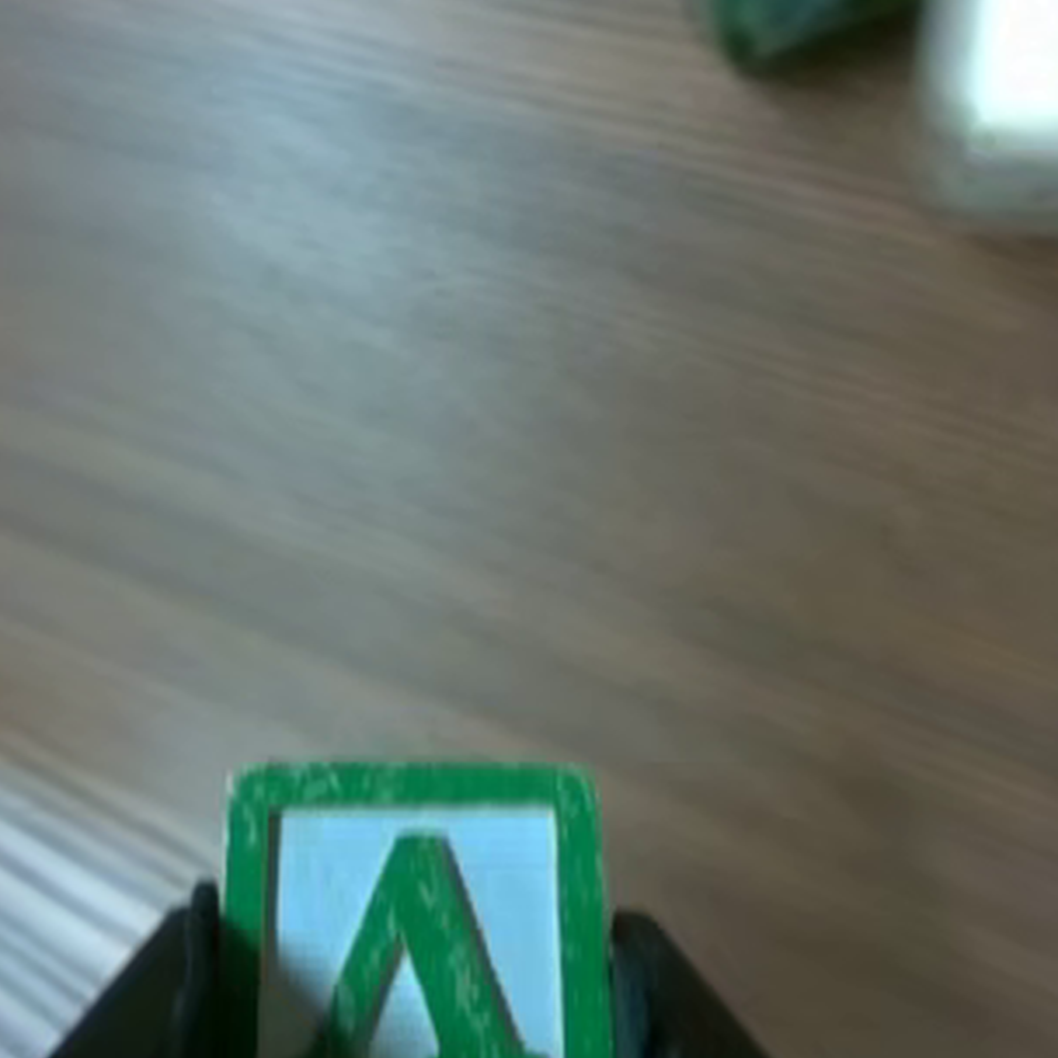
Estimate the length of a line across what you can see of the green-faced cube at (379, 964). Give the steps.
Real size ≈ 2.8 cm
Endpoints: (224, 964), (603, 964)
Size in the image = 603 - 224 = 379 px
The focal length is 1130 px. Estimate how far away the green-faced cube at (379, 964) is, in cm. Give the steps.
Distance = focal length · real size / size in the image = 1130 · 2.8 / 379 = 8.3 cm
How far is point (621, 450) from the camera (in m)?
0.158
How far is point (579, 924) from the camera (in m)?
0.084
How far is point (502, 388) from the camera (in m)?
0.163
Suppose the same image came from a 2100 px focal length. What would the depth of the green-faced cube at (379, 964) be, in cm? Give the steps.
Distance = focal length · real size / size in the image = 2100 · 2.8 / 379 = 15.5 cm
